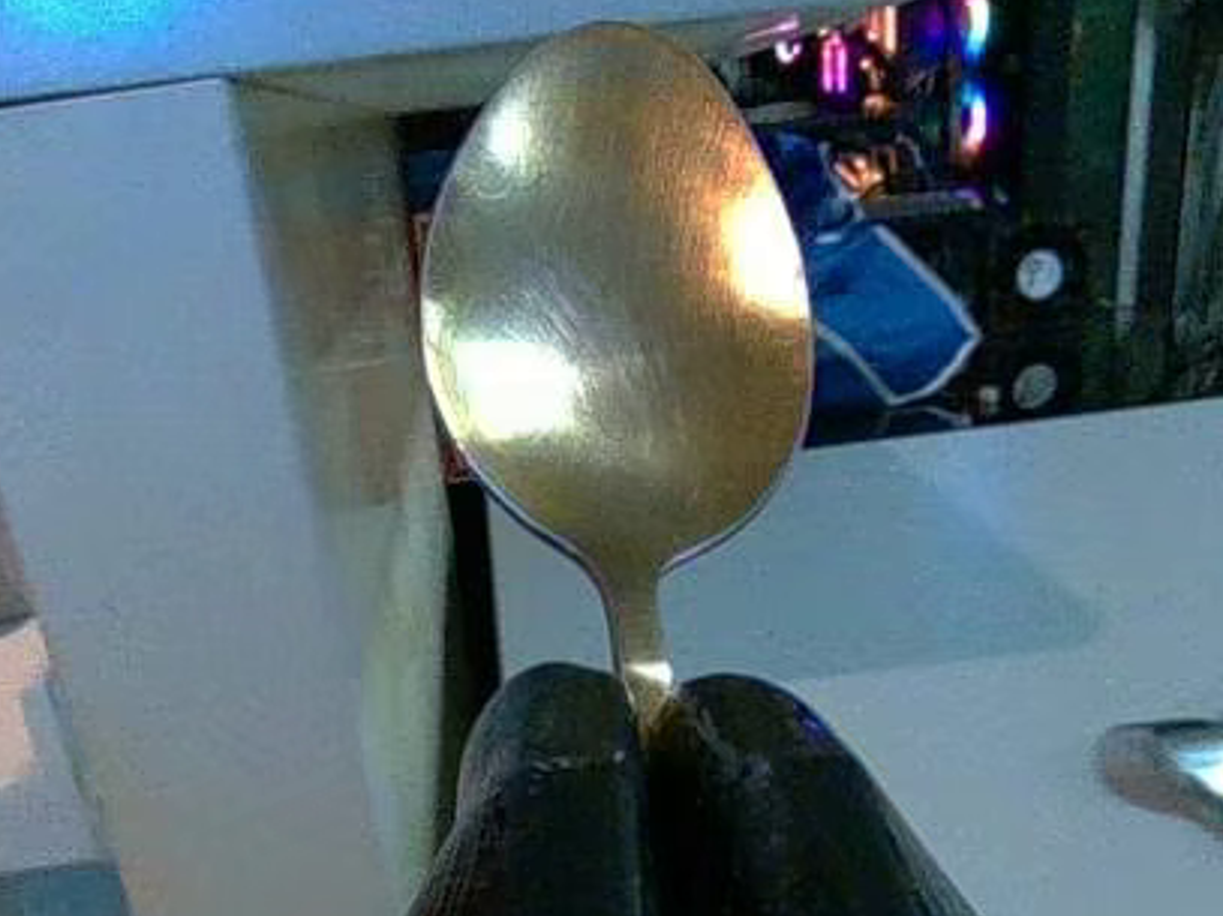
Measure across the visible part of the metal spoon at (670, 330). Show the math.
Actual size ≈ 4.0 cm
Edges: (470, 471), (797, 242)
Apparent size = sqrt((797 - 470)^2 + (471 - 242)^2) = 399 px
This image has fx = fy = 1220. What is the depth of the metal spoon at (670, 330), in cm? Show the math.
Distance = focal length * actual size / apparent size = 1220 * 4.0 / 399 = 12.2 cm
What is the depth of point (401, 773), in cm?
42.1
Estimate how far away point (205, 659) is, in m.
0.367
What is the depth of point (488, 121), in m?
0.120
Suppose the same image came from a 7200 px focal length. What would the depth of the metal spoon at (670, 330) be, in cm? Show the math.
Distance = focal length * actual size / apparent size = 7200 * 4.0 / 399 = 72.2 cm
